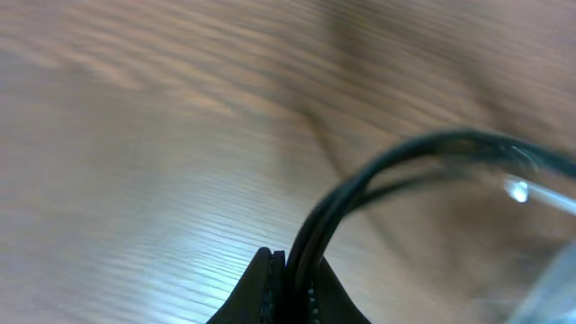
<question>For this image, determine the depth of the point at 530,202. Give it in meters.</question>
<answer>0.237 meters</answer>
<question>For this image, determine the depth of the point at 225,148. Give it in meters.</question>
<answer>0.224 meters</answer>
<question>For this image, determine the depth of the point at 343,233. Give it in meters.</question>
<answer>0.227 meters</answer>
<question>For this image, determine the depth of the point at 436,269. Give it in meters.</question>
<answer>0.230 meters</answer>
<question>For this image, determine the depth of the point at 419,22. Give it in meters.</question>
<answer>0.237 meters</answer>
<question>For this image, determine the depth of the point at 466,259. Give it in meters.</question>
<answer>0.232 meters</answer>
